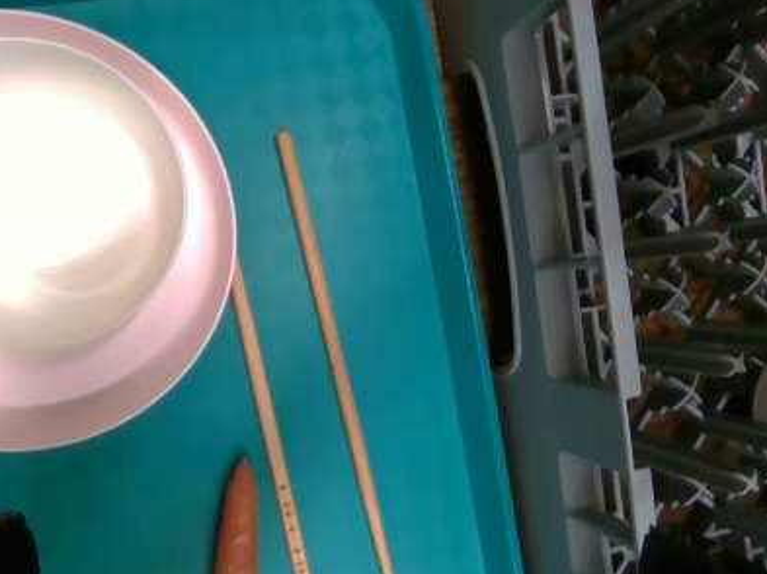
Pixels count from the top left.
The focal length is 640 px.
Which ways, and how much each, should the gripper shift so its fingertips land on the white bowl @ (x=18, y=180)? Roughly is fine.
143 millimeters left, 5 millimeters up and 210 millimeters forward
